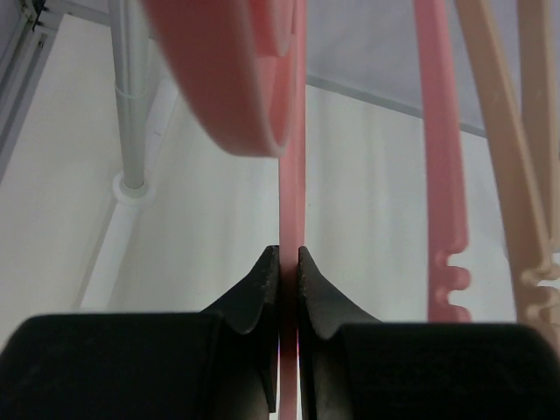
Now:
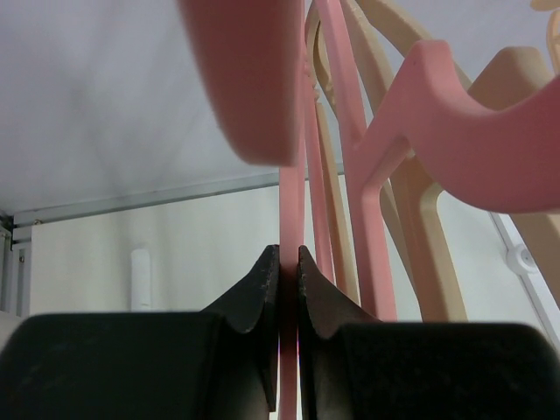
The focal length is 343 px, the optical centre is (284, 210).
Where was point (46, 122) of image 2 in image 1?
out of view
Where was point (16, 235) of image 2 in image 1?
[42, 18]
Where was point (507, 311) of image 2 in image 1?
[489, 291]
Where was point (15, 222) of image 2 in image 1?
[45, 5]
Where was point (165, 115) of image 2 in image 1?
out of view
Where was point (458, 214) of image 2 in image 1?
[476, 191]
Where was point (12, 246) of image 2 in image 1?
[35, 26]
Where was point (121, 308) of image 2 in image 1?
[130, 130]
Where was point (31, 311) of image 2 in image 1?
[36, 94]
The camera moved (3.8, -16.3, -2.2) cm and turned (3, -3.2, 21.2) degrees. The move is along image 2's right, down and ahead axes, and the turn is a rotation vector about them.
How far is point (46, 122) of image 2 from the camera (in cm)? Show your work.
Same point in image 1: out of view, so can't triangulate
Depth by eye ≈ 43.8 cm
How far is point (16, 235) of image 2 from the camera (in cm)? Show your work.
Same point in image 1: (42, 18)
Lens distortion: small
Corrected for the turn = (42, 18) rotated by (-3, 3.2, -21.2) degrees = (28, 138)
Shift in y = 138 - 235 = -97 px
Pixels from centre = 138 - 210 = -72 px
Depth = (focal length · move down - pixels from centre · move ahead) / shift = (343 · (-16.3) - (-72) · (-2.2)) / (-97) = (-5590.9 - 158.4) / (-97) = -5749.3 / (-97) = 59.3 cm
